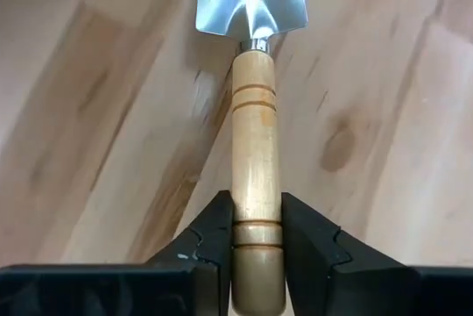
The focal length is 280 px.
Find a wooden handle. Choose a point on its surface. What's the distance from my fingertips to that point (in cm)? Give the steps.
Where the fingertips would meet: at (253, 210), depth ≈ 11.0 cm
Wooden handle: at (258, 283), depth ≈ 8.1 cm
Forward = object depth - fingertip depth = 8.1 - 11.0 = -2.9 cm
Right of the fingertips ≈ -0.1 cm
Down from the fingertips ≈ 1.6 cm
Distance = sqrt(forward^2 + right^2 + down^2) = sqrt((-2.9)^2 + (-0.1)^2 + 1.6^2) = 3.3 cm
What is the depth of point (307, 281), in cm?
6.7
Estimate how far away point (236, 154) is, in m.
0.10
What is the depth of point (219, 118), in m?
0.15
